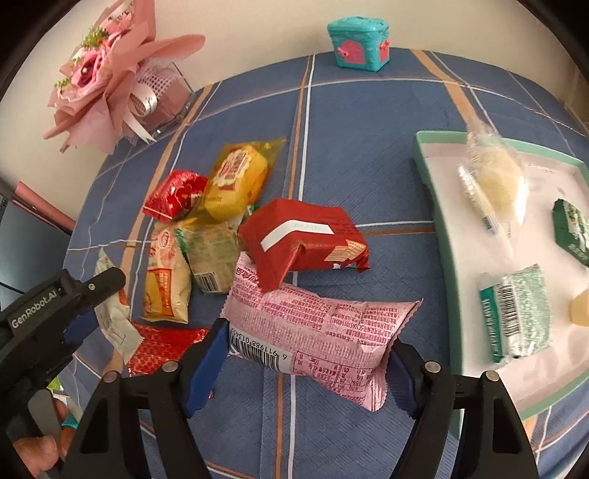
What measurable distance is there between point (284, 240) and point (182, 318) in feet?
0.403

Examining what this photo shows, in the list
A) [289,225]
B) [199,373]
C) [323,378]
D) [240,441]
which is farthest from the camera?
[240,441]

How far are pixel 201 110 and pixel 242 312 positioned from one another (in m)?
0.394

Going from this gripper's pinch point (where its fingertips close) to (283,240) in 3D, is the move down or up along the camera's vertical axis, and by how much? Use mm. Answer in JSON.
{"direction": "up", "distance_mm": 46}

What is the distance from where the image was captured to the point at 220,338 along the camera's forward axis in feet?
0.316

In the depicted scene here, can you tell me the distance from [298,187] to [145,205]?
0.561 ft

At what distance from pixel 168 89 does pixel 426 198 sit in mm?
440

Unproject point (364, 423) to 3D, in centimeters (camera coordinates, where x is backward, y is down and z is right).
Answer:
(-12.0, 11.2, 4.5)

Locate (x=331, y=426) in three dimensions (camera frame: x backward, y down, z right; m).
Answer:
(-0.125, 0.116, 0.023)

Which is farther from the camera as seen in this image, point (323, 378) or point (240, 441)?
point (240, 441)

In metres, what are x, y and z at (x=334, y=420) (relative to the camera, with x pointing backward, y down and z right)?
(-0.126, 0.111, 0.025)

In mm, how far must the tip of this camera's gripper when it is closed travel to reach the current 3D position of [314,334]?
36

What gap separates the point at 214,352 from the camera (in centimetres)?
8.7

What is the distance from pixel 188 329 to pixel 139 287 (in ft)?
0.334

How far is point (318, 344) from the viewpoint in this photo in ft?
0.301

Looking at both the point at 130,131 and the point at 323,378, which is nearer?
the point at 323,378

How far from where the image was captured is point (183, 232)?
16.9 cm

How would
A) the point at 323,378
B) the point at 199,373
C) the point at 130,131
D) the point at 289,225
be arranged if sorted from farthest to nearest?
the point at 130,131
the point at 289,225
the point at 323,378
the point at 199,373

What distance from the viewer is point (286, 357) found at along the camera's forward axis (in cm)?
9.5

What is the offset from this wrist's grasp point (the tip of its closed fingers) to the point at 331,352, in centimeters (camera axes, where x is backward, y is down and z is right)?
(4.0, 0.3, 1.3)

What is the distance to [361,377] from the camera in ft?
0.284

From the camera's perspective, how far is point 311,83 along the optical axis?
25.4cm

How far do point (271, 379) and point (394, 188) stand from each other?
0.589 feet

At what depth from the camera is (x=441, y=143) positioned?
15.1 centimetres

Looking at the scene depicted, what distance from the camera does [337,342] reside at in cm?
9.0

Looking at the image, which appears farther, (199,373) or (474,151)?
(474,151)

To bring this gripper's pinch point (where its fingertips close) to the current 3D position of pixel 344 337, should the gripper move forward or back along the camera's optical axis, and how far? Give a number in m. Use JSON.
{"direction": "back", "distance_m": 0.040}
